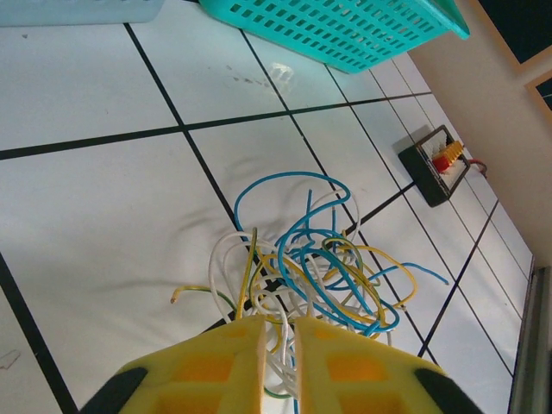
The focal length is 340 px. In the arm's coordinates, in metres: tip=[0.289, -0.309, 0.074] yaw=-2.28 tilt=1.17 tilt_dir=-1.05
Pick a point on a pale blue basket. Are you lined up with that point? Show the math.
Pale blue basket: at (45, 17)
Where the gripper would land, going straight down: (177, 363)
Offset right in the image ≈ -0.095 m
Offset up in the image ≈ 0.133 m
Image right, in the arm's axes = (cos(yaw), sin(yaw)) = (cos(-2.28), sin(-2.28)) = (-0.651, -0.759)
Image up, in the arm's axes = (-sin(yaw), cos(yaw)) = (0.759, -0.651)
Move = offset right · image right + offset up · image up = -0.095 · (-0.651, -0.759) + 0.133 · (0.759, -0.651) = (0.163, -0.014) m
Goal = tip + move = (0.289, -0.309) + (0.163, -0.014) = (0.452, -0.323) m
Distance to move = √(0.163² + (-0.014)²) = 0.164 m
Lined up (within 0.02 m)? 0.164 ≥ 0.02, so no
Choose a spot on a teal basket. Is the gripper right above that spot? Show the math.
Teal basket: at (349, 34)
Where the gripper would land, going straight down: (177, 363)
Offset right in the image ≈ 0.083 m
Offset up in the image ≈ 0.257 m
Image right, in the arm's axes = (cos(yaw), sin(yaw)) = (cos(-2.28), sin(-2.28)) = (-0.651, -0.759)
Image up, in the arm's axes = (-sin(yaw), cos(yaw)) = (0.759, -0.651)
Move = offset right · image right + offset up · image up = 0.083 · (-0.651, -0.759) + 0.257 · (0.759, -0.651) = (0.141, -0.230) m
Goal = tip + move = (0.289, -0.309) + (0.141, -0.230) = (0.430, -0.539) m
Distance to move = √(0.141² + (-0.230)²) = 0.270 m
Lined up (within 0.02 m)? 0.270 ≥ 0.02, so no
